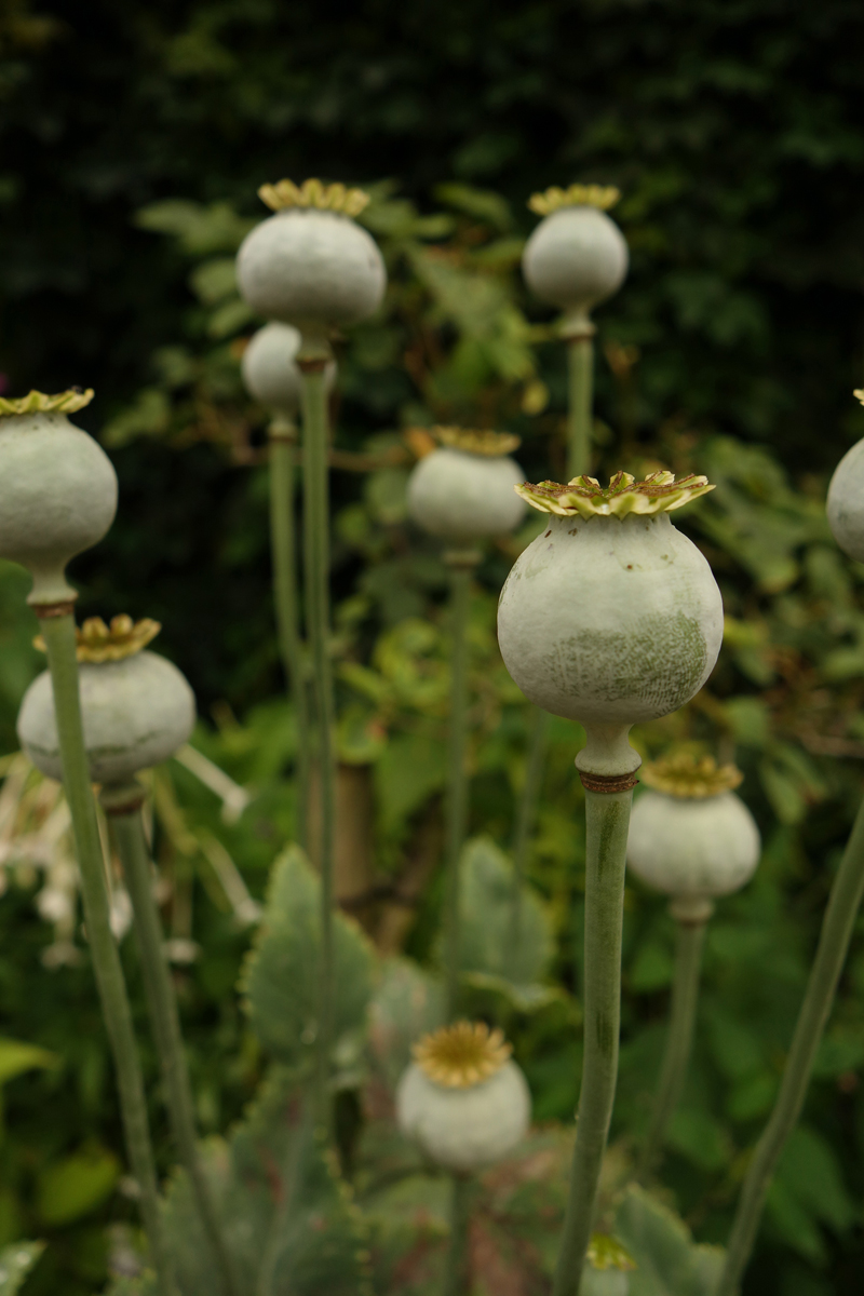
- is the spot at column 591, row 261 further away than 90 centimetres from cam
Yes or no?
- no
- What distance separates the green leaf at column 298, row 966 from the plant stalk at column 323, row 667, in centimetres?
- about 15.5 centimetres
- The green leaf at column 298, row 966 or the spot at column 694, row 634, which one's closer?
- the spot at column 694, row 634
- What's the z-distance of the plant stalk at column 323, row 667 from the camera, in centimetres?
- about 38.3 centimetres
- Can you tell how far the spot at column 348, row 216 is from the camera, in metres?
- about 0.355 metres
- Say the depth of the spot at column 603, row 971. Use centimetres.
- about 25.8 centimetres
